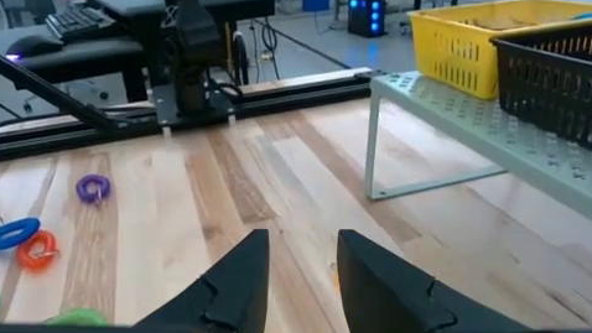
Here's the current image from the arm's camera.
From the hand's current position, the yellow basket @ <456, 30> is to the right.
The in-plane displacement between the gripper axis and the black basket @ <580, 83> amounts to 172 millimetres to the right and 25 millimetres up.
Seen from the wrist camera, the yellow basket @ <456, 30> sits off the gripper axis vertically, at 53 millimetres up.
